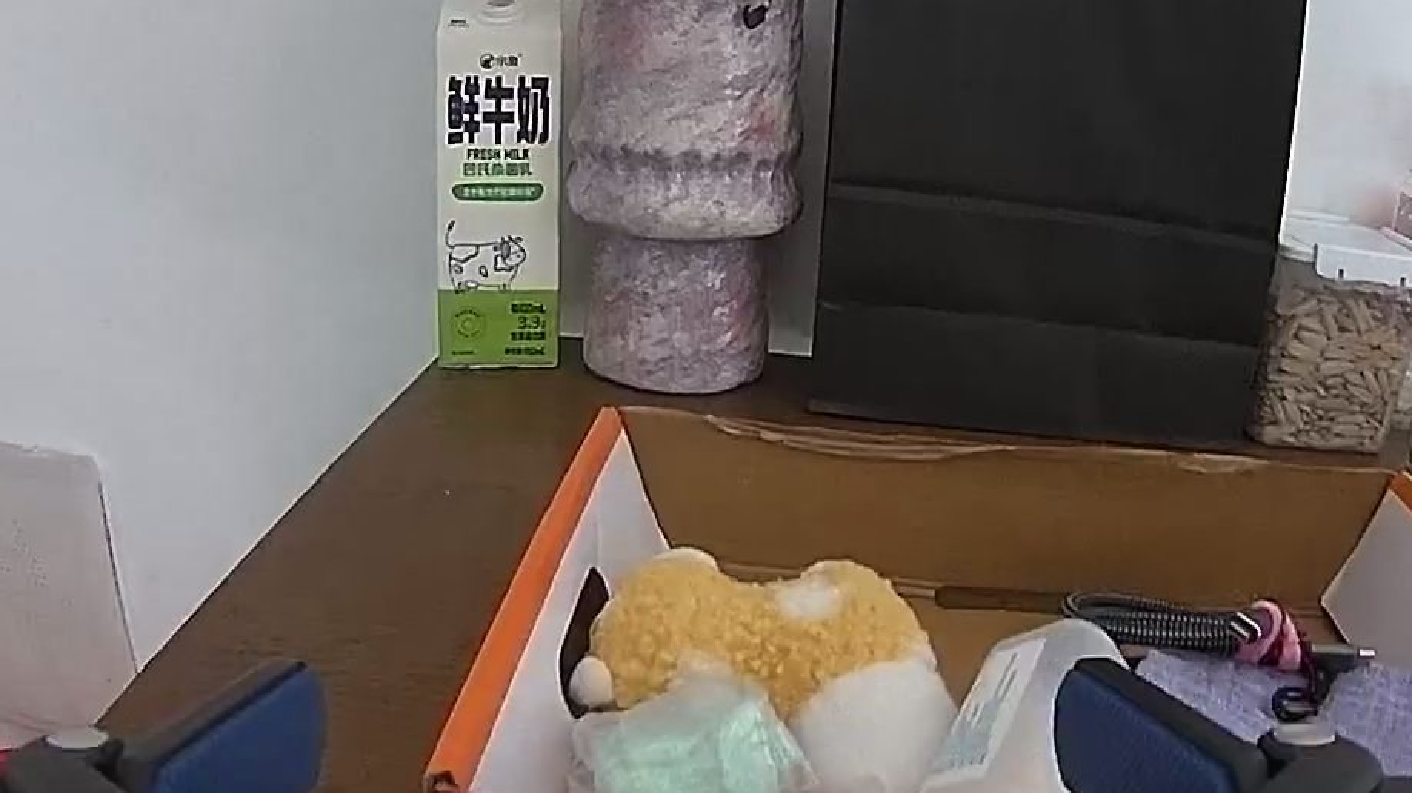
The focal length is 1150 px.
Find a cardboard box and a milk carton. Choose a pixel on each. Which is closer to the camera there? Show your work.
Cardboard box: pixel (1355, 547), depth ≈ 42.7 cm
Milk carton: pixel (500, 34), depth ≈ 62.3 cm
Depths: 42.7 < 62.3
Answer: cardboard box
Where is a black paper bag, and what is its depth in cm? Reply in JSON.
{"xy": [1065, 89], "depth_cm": 57.7}
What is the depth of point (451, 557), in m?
0.479
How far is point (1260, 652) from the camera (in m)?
0.344
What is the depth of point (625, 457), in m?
0.438
